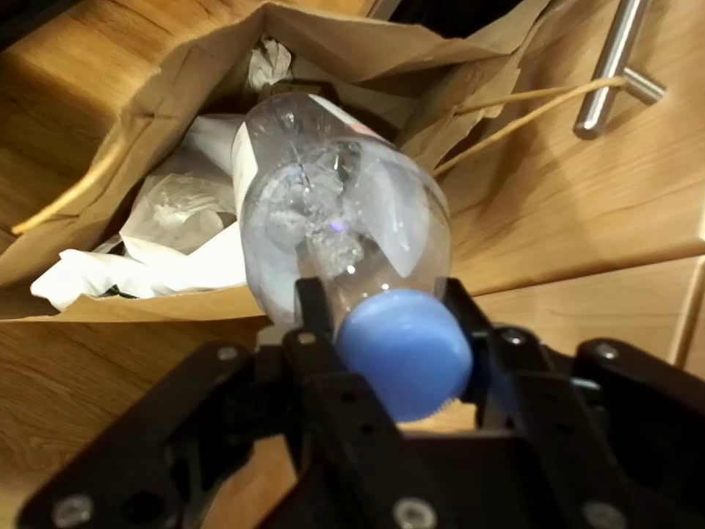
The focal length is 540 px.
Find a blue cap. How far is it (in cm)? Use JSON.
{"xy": [403, 346], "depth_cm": 13.5}
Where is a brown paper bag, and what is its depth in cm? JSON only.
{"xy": [390, 57], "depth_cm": 33.2}
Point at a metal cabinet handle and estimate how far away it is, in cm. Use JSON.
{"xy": [645, 89], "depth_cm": 24.1}
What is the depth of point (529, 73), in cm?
39.9
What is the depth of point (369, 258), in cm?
16.9
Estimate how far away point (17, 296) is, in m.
0.38
